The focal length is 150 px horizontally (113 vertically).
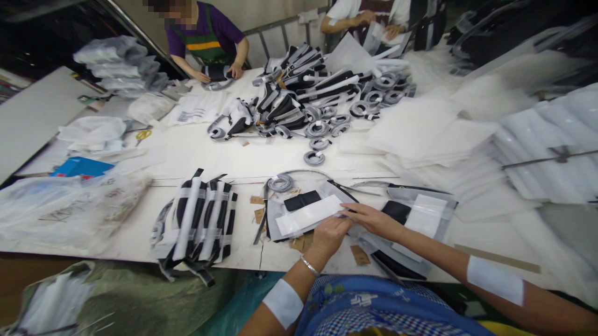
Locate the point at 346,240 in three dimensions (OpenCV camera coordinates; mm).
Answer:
(168, 314, 474)

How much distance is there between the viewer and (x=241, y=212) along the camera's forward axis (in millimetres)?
595

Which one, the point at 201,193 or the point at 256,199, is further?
the point at 256,199

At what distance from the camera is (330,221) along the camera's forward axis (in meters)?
0.39

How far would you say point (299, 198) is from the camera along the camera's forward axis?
20.49 inches

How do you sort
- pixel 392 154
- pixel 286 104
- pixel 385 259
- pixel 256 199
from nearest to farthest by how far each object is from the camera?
1. pixel 385 259
2. pixel 392 154
3. pixel 256 199
4. pixel 286 104

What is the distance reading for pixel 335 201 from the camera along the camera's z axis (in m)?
0.46

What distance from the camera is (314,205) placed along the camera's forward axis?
1.563 feet

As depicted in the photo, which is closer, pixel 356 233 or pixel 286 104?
pixel 356 233

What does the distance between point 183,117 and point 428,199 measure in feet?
4.67

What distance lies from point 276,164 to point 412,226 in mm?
583

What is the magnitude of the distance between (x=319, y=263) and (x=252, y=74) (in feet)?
4.96

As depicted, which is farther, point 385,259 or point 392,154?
point 392,154

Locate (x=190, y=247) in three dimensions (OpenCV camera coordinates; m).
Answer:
(-0.295, 0.297, 0.409)

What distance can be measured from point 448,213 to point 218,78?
173.0 cm

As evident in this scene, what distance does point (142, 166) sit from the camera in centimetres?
83.2

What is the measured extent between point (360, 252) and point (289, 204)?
293mm

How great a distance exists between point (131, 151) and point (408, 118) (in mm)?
1507

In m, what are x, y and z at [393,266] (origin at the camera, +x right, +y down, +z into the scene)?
(0.266, 0.352, 0.391)

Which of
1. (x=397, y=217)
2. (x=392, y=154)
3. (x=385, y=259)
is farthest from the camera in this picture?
(x=392, y=154)

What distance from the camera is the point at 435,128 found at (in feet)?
1.60

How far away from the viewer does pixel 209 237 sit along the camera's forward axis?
1.478 feet

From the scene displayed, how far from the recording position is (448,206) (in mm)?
413
